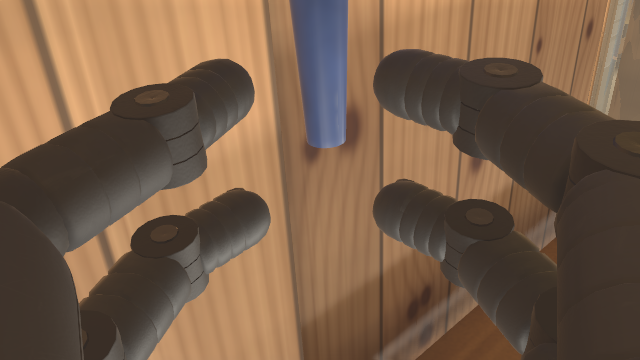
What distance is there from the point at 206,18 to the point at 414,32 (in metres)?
0.175

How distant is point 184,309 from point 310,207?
0.354ft

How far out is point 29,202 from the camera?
7.8 centimetres

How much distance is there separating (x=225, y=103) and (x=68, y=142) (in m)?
0.035

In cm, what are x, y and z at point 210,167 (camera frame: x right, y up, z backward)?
(-5.4, 0.6, -26.0)

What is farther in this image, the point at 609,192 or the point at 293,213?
the point at 293,213

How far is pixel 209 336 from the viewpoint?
0.298m

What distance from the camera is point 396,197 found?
13.6cm

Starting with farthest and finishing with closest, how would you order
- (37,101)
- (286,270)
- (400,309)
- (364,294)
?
(400,309), (364,294), (286,270), (37,101)

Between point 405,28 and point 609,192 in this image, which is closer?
point 609,192

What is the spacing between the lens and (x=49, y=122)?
0.202 metres

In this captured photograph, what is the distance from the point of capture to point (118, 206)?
9.1 centimetres

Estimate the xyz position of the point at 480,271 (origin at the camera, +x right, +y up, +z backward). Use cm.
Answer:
(3.5, -2.0, -11.6)

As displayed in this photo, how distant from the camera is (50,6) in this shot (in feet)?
0.620

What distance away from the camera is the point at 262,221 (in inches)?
5.47

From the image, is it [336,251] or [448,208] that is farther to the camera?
[336,251]

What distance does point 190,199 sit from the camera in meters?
0.258

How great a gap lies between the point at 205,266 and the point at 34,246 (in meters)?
0.064

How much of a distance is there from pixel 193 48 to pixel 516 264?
0.567ft

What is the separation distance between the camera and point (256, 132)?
0.272 m

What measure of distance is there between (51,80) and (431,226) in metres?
0.153

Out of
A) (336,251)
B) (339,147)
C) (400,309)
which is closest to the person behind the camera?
(339,147)

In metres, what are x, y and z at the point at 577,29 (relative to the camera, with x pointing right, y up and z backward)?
(0.259, 0.152, -0.532)
